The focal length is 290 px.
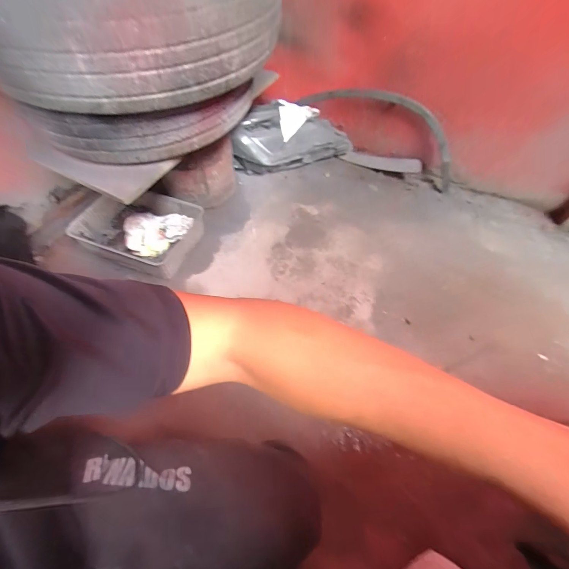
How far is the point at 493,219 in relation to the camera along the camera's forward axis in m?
1.08

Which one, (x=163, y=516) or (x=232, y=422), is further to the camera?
(x=232, y=422)

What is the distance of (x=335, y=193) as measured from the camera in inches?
44.54

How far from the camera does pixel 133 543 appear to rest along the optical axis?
36.4 centimetres

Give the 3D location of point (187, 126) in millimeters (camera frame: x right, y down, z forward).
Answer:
(-216, -350, 633)

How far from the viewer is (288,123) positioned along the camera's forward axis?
3.624 feet

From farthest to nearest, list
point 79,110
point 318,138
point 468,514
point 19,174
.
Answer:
1. point 318,138
2. point 19,174
3. point 468,514
4. point 79,110

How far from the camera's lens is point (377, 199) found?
1.14 metres

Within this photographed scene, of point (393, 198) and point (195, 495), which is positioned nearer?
point (195, 495)

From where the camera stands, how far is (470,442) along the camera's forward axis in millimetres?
165

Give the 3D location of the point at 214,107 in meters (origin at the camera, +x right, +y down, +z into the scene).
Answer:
(-0.161, -0.409, 0.659)

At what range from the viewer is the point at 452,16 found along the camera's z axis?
0.97 meters

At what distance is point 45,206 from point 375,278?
1147 millimetres

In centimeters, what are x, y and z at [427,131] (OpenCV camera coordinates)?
(55.1, -58.9, 110.1)

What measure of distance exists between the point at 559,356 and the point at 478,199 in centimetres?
62.5

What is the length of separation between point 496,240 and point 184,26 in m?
1.09

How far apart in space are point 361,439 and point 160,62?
857mm

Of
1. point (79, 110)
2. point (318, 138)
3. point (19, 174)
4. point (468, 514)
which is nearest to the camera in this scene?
point (79, 110)

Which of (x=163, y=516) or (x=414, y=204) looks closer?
(x=163, y=516)

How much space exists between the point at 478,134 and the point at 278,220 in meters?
0.81

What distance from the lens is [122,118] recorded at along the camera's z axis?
1.906ft

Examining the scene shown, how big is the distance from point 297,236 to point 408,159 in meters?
0.61

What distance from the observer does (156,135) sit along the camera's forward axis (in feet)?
2.04
